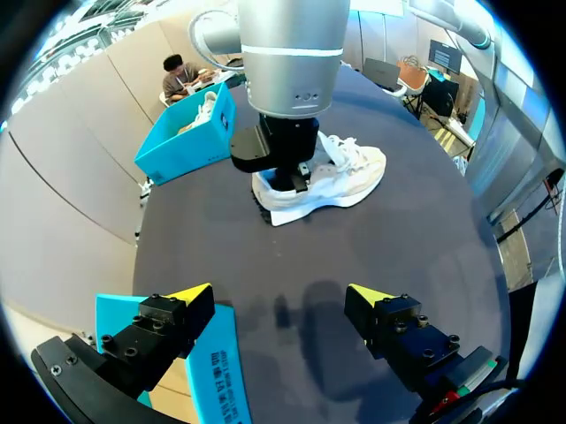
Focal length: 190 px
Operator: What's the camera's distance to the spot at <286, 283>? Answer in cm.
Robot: 31.9
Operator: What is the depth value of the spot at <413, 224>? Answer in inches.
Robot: 12.3
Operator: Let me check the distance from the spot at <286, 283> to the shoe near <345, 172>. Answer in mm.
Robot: 224
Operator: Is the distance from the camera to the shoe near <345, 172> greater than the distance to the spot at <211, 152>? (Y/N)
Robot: N
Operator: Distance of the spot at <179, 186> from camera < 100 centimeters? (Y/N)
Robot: Y
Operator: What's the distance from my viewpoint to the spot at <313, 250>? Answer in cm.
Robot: 33.8
